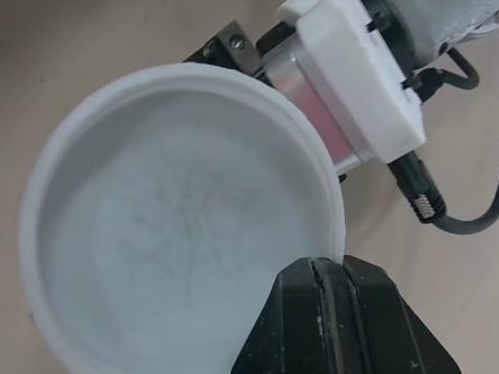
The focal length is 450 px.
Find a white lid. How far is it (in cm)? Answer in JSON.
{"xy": [185, 183], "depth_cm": 10.4}
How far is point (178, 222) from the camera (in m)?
0.106
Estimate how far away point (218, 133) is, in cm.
10.2
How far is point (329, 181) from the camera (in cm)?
10.3
